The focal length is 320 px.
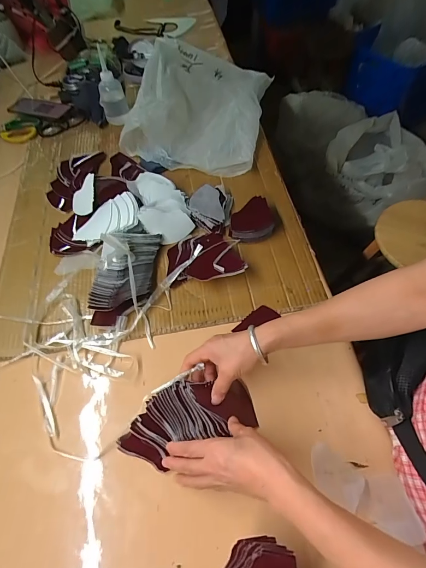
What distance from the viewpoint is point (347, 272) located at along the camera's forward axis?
117.4 cm

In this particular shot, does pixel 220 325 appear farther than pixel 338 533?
Yes

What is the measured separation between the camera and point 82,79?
0.928 metres

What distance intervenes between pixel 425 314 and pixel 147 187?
540 mm

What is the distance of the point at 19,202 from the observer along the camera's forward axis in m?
0.703

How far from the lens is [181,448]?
1.326 ft

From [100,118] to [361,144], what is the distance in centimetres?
132.5

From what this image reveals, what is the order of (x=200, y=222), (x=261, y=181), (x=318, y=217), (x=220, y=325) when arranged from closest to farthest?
1. (x=220, y=325)
2. (x=200, y=222)
3. (x=261, y=181)
4. (x=318, y=217)

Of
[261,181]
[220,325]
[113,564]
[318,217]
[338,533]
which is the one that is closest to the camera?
[338,533]

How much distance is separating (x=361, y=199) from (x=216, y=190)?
1.058m

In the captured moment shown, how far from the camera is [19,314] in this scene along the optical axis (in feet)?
1.858

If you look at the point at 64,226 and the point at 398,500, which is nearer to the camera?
the point at 398,500

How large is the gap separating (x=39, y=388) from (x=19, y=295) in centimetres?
19.3

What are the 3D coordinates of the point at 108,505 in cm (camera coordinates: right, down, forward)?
(-14.1, 29.8, 42.4)

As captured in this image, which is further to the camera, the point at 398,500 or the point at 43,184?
the point at 43,184

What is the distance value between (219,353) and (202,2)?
155.5 cm

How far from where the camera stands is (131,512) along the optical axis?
0.420 metres

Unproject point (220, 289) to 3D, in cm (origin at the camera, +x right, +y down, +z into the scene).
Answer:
(1.5, 1.1, 58.4)

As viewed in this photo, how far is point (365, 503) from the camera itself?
1.330ft

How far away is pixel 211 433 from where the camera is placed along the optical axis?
43.6cm

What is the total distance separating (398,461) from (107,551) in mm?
387

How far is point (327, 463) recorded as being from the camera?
17.11 inches

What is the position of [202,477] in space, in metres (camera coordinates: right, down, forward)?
(-0.013, 0.237, 0.387)
